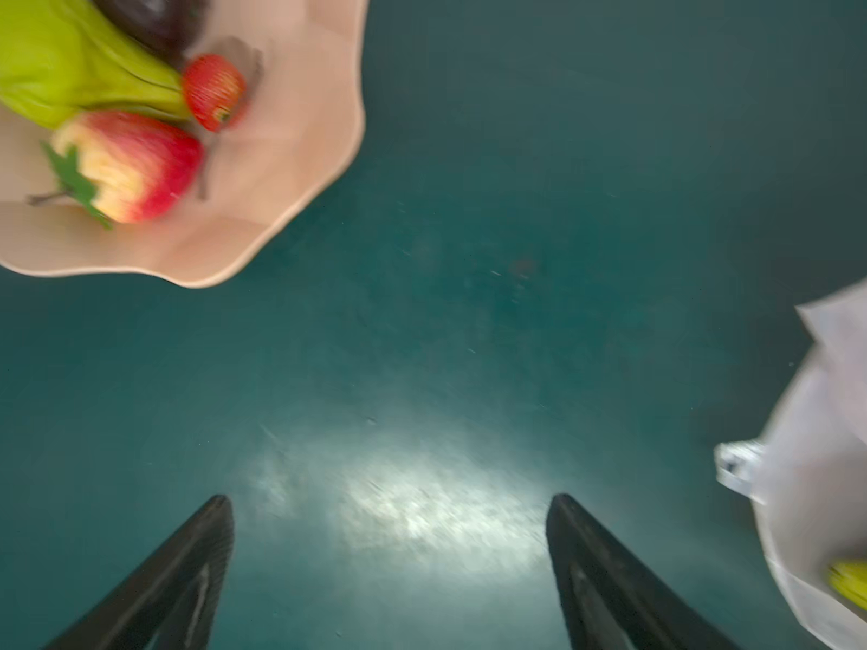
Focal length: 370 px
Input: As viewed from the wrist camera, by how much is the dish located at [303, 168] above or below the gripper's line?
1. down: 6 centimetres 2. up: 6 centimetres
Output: 2
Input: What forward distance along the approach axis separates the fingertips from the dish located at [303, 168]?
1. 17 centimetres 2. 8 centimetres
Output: 1
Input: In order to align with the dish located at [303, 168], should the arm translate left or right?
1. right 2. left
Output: 2
